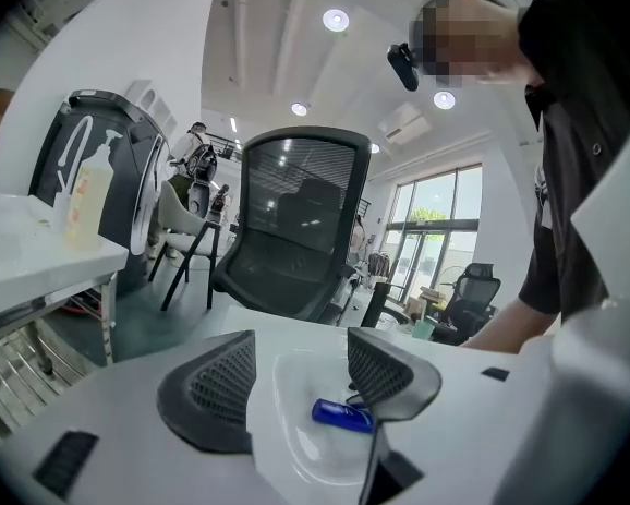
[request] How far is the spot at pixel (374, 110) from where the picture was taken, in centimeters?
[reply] Roughly 376.3 cm.
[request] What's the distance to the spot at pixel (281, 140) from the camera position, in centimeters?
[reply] About 42.5 cm.
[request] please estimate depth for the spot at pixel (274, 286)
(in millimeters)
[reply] Estimated at 510 mm.
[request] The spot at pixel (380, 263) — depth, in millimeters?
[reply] Roughly 5163 mm from the viewpoint.
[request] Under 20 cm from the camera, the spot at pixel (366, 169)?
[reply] No
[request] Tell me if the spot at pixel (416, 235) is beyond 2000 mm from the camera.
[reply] Yes
